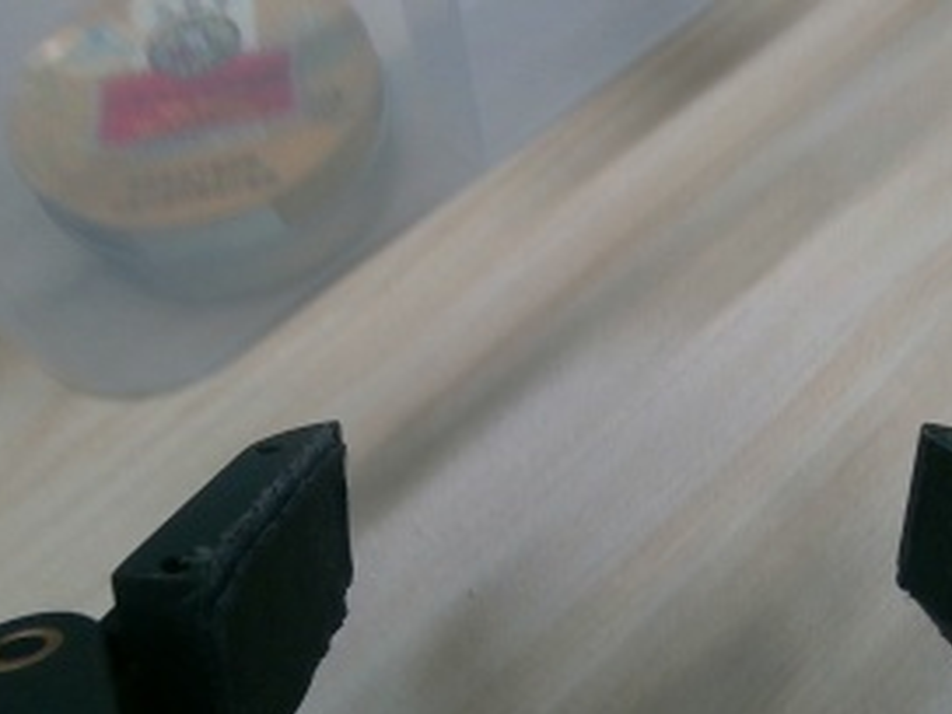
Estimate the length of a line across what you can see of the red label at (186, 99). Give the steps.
True size ≈ 3.6 cm
Edge pixels: (99, 115), (292, 80)
Size in pixels = √((292 - 99)² + (115 - 80)²) = 196 px
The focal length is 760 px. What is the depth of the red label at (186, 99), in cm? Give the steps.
Distance = focal length · true size / size in pixels = 760 · 3.6 / 196 = 14.0 cm
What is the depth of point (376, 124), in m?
0.169
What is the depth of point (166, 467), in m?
0.145
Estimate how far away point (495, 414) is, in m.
0.146
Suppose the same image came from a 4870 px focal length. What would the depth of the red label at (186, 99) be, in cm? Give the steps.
Distance = focal length · true size / size in pixels = 4870 · 3.6 / 196 = 89.4 cm
